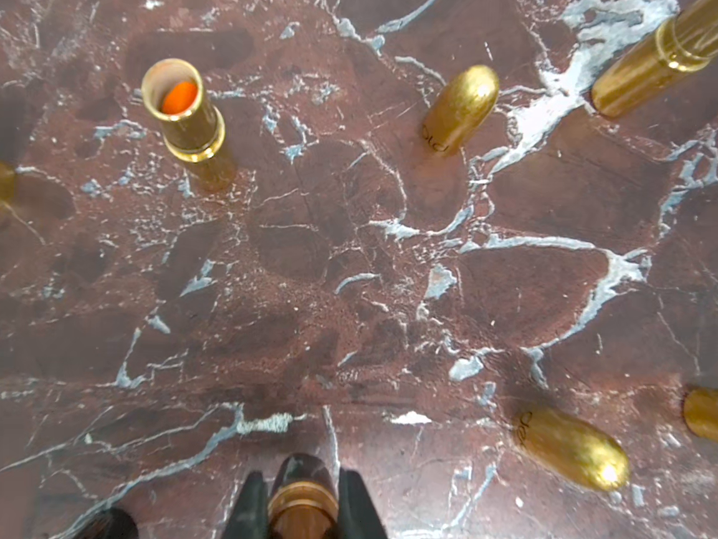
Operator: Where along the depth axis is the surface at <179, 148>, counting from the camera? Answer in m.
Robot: 0.121 m, roughly.
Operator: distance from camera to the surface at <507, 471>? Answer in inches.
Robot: Roughly 6.6 in.
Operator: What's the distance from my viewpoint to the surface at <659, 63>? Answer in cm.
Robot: 15.7 cm.
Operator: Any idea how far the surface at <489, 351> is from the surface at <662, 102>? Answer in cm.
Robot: The distance is about 12.5 cm.
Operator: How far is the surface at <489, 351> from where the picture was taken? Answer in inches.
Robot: Around 6.7 in.
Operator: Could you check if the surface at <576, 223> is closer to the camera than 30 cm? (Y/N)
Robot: Y.
